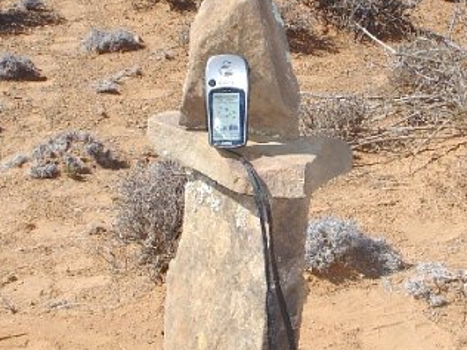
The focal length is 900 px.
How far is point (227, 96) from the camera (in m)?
2.678
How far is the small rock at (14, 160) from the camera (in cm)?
580.5
